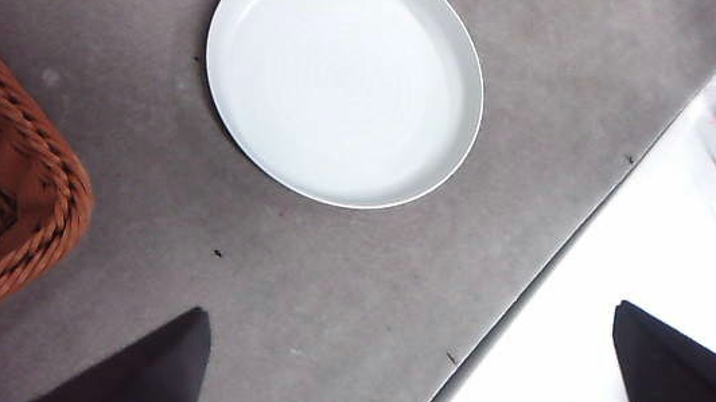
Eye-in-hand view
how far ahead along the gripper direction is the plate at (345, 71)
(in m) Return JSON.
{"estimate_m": 0.308}

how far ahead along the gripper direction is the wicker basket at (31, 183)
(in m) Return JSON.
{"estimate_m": 0.167}

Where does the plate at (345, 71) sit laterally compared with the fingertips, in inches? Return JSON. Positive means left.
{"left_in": 1.9}

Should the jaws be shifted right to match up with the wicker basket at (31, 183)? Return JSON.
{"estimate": false}

